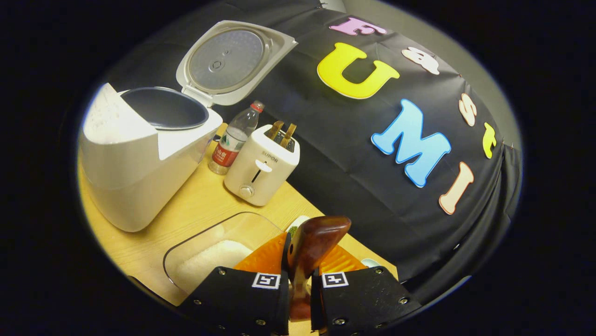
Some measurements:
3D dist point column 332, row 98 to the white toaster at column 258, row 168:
47cm
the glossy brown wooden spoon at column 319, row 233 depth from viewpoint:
7cm
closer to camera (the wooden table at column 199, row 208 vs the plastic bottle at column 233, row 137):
the wooden table
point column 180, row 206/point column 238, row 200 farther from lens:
point column 238, row 200
